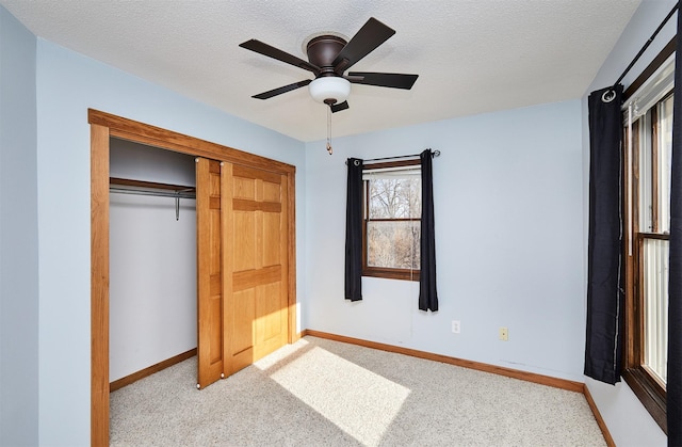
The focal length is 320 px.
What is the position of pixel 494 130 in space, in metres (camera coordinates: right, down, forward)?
(1.45, -0.87, 3.03)

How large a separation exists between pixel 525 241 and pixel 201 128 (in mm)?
3027

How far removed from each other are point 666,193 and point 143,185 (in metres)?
3.62

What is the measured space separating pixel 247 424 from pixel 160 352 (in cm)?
142

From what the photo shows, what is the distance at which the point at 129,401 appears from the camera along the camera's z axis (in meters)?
2.59

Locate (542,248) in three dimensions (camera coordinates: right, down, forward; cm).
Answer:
(177, 22, 284)

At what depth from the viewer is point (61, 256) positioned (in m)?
1.89

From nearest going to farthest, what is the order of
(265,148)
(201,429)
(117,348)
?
1. (201,429)
2. (117,348)
3. (265,148)

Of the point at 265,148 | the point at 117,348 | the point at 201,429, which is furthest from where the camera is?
the point at 265,148

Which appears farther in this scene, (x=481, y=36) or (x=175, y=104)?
(x=175, y=104)

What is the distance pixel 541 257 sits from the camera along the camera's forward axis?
284 centimetres

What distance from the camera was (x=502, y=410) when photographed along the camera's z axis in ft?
8.02

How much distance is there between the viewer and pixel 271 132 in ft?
11.6

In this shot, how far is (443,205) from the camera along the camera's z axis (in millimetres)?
3271

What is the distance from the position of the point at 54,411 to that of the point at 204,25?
2311 mm

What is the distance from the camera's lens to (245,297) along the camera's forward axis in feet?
10.6

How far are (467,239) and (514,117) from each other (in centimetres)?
119

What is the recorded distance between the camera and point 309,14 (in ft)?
5.24

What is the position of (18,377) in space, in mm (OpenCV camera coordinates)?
(-1640, 781, 1643)

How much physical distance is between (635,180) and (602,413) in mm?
1572

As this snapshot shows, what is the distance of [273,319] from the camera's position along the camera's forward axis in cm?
361

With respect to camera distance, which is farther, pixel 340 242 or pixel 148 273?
pixel 340 242

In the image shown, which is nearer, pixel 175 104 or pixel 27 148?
pixel 27 148
